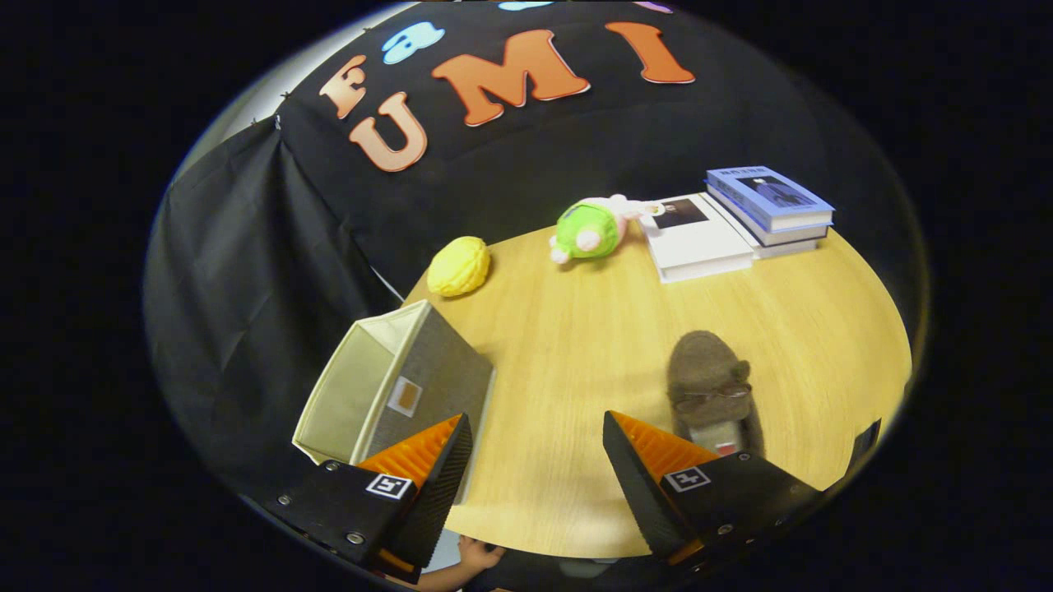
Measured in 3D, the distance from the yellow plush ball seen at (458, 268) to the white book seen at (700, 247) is 48cm.
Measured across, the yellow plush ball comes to 14cm.
